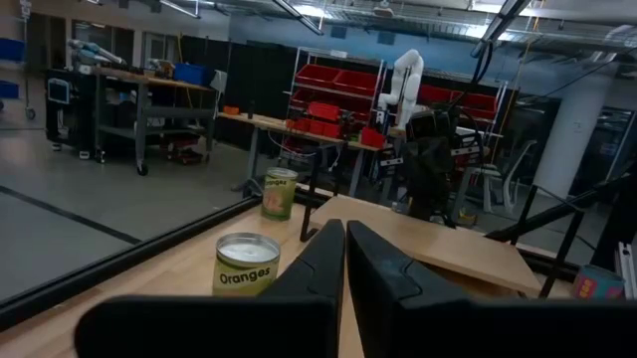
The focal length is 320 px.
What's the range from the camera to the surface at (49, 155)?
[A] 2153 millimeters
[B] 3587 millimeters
B
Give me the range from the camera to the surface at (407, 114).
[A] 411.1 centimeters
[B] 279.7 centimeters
B
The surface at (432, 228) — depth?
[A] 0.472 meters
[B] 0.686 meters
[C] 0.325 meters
B
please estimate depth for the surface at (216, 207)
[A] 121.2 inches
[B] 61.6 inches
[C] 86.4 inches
A
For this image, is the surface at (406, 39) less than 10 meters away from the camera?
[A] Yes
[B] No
A
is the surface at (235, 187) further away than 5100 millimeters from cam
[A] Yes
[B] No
B
